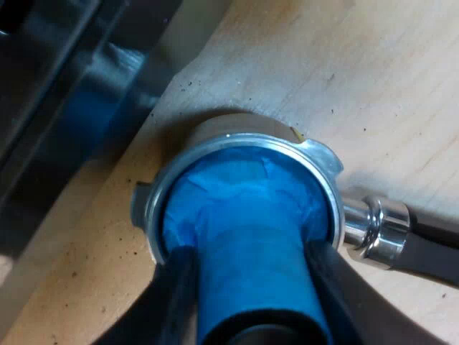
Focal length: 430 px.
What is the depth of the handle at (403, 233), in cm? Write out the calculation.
Physical span: about 2.3 cm
Edges: (395, 269), (409, 208)
Apparent span = sqrt((409 - 395)^2 + (269 - 208)^2) = 63 px
Depth = focal length * physical span / apparent span = 430 * 2.3 / 63 = 15.7 cm
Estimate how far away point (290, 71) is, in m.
0.161
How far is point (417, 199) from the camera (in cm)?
17.9
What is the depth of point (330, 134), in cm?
16.8
